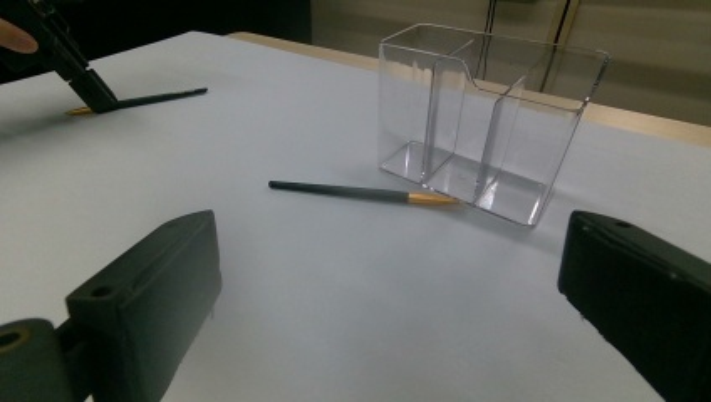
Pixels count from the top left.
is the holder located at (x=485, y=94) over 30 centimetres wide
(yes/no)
no
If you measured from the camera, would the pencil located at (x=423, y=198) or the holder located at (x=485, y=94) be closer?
the holder
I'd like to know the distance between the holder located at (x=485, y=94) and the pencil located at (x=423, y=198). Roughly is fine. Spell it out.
eight centimetres
